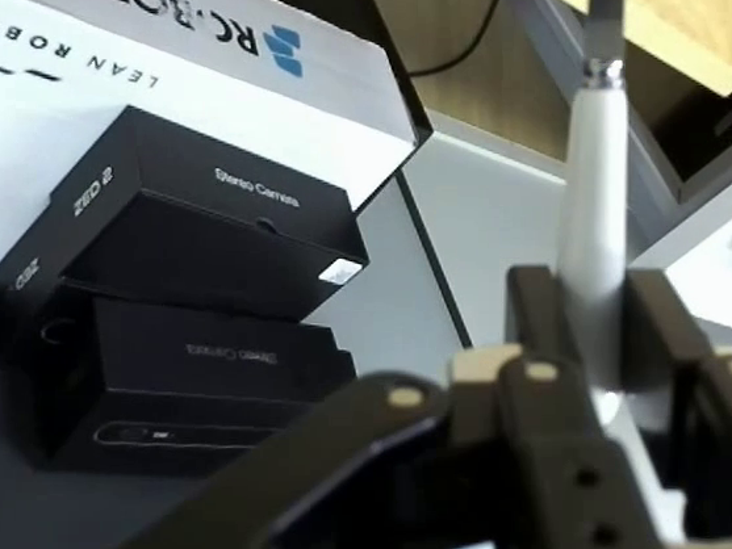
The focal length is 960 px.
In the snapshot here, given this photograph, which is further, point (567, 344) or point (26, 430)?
point (26, 430)

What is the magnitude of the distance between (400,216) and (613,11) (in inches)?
45.36

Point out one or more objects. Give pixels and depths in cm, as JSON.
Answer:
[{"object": "spoon", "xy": [602, 67], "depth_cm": 15.3}]

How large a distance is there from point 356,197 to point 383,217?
0.490 meters

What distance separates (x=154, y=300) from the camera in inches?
27.22

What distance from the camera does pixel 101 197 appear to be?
63.3 centimetres

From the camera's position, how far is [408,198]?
1351 mm

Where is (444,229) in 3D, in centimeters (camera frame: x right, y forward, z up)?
(11.4, 137.6, 6.6)

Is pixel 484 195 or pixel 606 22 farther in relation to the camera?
pixel 484 195

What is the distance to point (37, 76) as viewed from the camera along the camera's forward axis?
600 millimetres

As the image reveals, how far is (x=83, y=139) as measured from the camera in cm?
65.3

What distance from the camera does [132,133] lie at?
0.629m

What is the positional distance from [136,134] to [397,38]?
0.858 metres

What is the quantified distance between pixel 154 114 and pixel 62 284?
0.129m

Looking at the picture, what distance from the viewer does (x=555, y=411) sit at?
0.118 metres

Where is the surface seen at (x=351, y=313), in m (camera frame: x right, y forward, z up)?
(-0.015, 1.098, -0.043)

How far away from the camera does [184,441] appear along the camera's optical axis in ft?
2.354

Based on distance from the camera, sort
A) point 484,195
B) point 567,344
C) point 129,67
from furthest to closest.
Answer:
1. point 484,195
2. point 129,67
3. point 567,344
